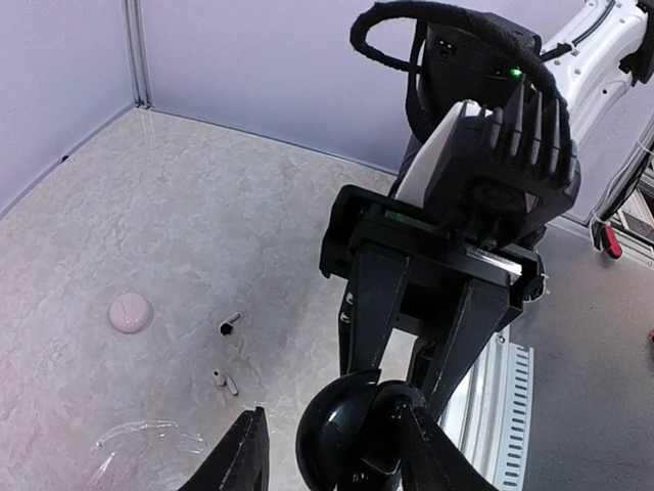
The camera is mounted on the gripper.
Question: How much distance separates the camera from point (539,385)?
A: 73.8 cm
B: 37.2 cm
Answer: B

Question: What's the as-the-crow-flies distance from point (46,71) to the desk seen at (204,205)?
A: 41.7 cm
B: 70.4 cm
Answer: A

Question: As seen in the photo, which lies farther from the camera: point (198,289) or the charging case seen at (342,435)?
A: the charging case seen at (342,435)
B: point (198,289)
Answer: B

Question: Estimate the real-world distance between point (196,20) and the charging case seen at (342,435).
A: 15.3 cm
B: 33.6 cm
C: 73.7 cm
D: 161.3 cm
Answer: C

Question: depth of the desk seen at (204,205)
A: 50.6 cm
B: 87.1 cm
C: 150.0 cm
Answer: A

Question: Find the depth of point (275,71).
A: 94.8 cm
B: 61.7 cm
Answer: B

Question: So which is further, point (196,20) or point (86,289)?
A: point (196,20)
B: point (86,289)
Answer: A

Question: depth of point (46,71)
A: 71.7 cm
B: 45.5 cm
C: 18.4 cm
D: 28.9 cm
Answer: B

